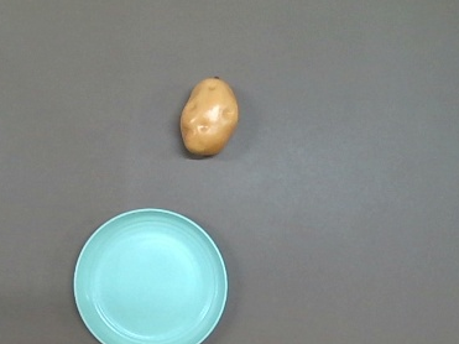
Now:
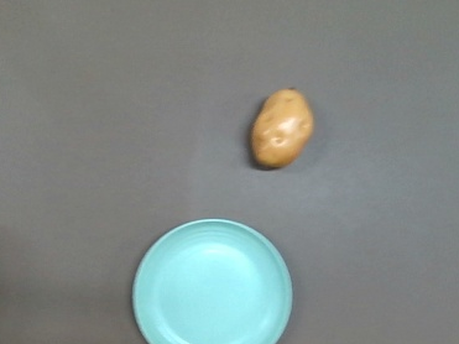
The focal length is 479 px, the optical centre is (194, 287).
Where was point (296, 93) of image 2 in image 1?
[219, 81]
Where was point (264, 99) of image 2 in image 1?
[191, 89]
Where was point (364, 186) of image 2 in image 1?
[296, 170]
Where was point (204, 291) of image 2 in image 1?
[144, 280]
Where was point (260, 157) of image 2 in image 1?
[189, 146]
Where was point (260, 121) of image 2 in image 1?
[186, 111]
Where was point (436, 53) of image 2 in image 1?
[359, 37]
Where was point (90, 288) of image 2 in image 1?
[34, 282]
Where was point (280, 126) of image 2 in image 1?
[205, 115]
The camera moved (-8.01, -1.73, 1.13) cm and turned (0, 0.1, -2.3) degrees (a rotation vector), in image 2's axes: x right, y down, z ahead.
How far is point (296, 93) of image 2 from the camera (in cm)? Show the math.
In image 1: (219, 81)
Lens distortion: small
With the camera's turn undone = (219, 81) rotated by (0, -0.1, 2.3) degrees = (226, 82)
Parallax in x = 226 - 296 = -70 px
Pixels from centre = 226 - 194 = 32 px
Depth = (focal length * move right - pixels from centre * move ahead) / parallax = (479 * (-8.01) - 32 * 1.13) / (-70) = (-3836.79 - 36.16) / (-70) = -3872.95 / (-70) = 55.3 cm
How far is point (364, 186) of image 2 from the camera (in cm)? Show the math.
In image 1: (296, 170)
Lens distortion: small
With the camera's turn undone = (296, 170) rotated by (0, -0.1, 2.3) degrees = (300, 174)
Parallax in x = 300 - 364 = -64 px
Pixels from centre = 300 - 194 = 106 px
Depth = (focal length * move right - pixels from centre * move ahead) / parallax = (479 * (-8.01) - 106 * 1.13) / (-64) = (-3836.79 - 119.78) / (-64) = -3956.57 / (-64) = 61.8 cm
